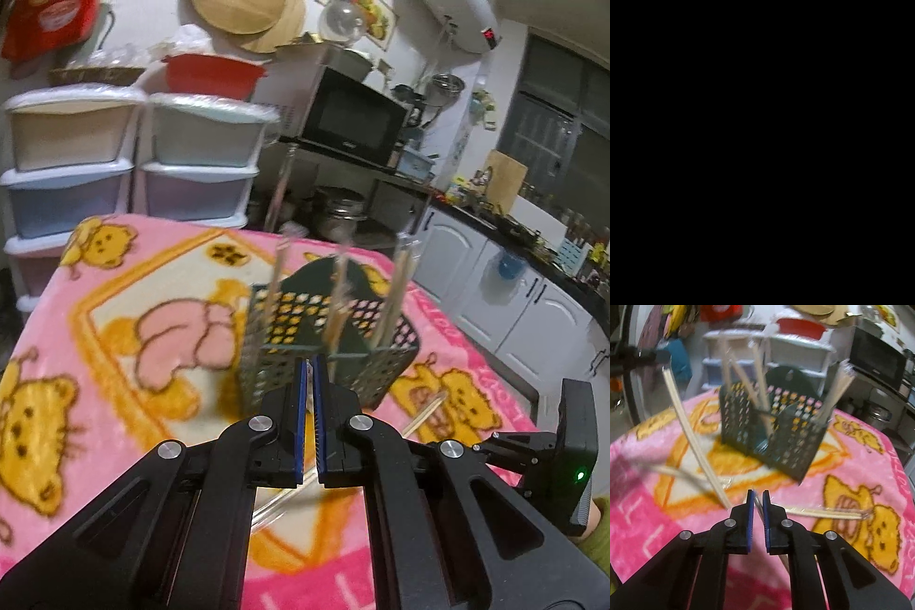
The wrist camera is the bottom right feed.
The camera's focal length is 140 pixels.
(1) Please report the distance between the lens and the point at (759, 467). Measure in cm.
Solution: 24.2
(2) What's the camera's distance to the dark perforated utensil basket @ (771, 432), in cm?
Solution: 20.8
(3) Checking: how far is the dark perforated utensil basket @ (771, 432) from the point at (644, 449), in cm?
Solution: 27.4
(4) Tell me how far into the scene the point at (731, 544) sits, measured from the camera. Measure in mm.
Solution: 62
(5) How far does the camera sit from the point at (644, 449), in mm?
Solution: 238
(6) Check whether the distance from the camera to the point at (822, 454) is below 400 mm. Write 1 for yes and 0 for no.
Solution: 1
